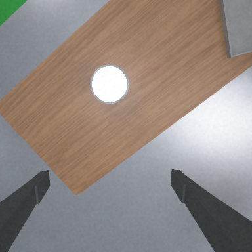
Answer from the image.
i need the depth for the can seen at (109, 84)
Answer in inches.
about 13 inches

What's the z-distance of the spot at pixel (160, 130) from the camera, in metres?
about 0.47 metres

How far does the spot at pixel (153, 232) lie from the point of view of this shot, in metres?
about 0.53 metres

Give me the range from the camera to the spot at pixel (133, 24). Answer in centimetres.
about 42 centimetres

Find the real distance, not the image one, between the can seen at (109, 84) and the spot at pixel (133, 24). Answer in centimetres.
about 19 centimetres

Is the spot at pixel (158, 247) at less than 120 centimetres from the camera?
yes

